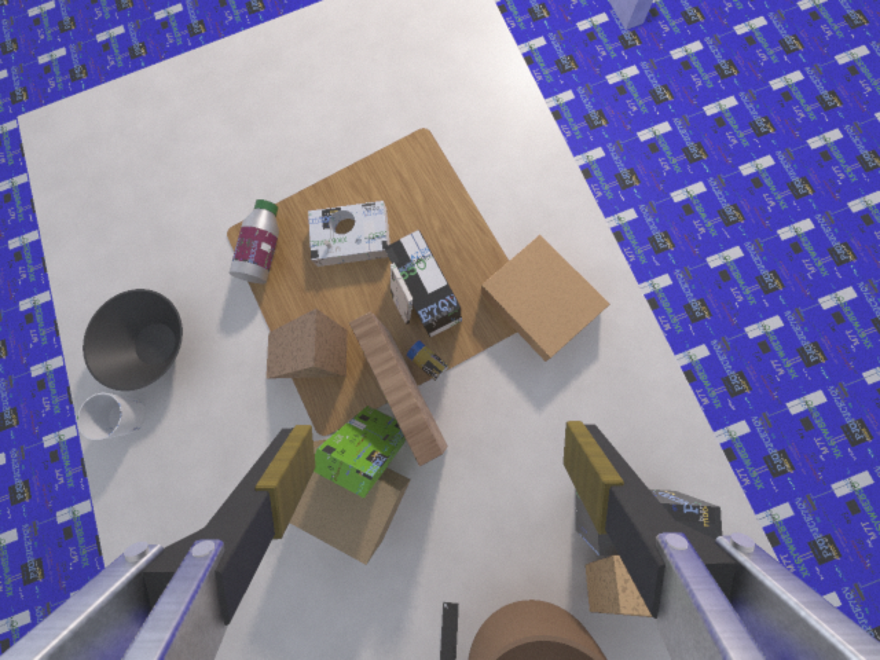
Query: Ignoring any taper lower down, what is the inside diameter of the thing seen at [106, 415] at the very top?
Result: 0.054 metres
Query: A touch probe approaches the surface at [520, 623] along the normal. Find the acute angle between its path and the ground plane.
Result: 1 deg
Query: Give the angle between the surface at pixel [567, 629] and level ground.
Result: 89 deg
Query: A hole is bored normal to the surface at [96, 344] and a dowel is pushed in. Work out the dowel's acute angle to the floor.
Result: 39 deg
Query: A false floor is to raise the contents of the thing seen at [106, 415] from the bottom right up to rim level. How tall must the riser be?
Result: 0.041 metres
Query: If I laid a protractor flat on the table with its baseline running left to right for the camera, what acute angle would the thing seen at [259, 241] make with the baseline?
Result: 80 deg
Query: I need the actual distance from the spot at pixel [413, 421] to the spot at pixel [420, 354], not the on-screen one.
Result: 0.121 metres
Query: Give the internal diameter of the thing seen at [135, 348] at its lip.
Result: 0.127 metres
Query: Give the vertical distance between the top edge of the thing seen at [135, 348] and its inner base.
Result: 0.041 metres
